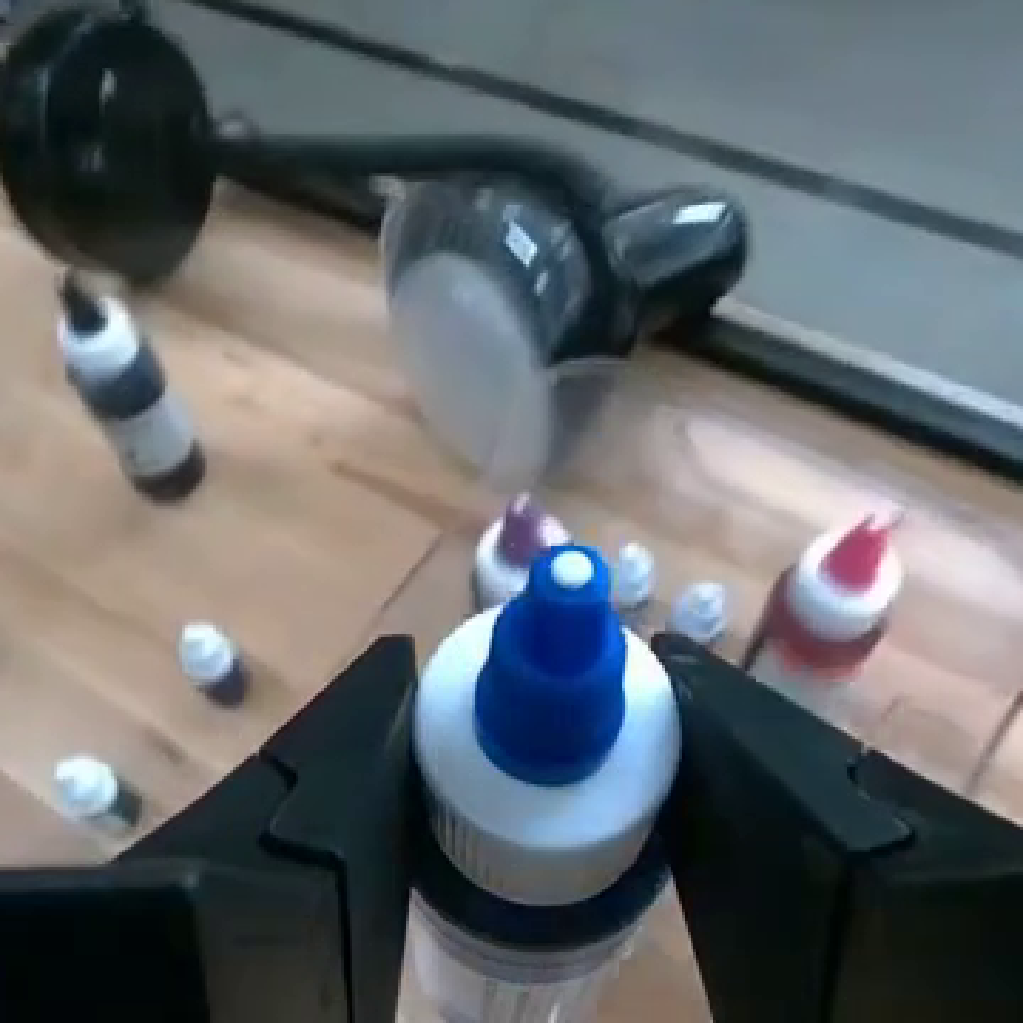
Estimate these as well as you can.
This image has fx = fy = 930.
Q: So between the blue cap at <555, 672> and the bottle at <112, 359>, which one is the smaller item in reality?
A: The blue cap.
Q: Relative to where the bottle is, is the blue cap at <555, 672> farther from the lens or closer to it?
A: Closer.
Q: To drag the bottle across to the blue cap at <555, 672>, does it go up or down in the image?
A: Down.
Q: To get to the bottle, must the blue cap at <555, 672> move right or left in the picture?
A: Left.
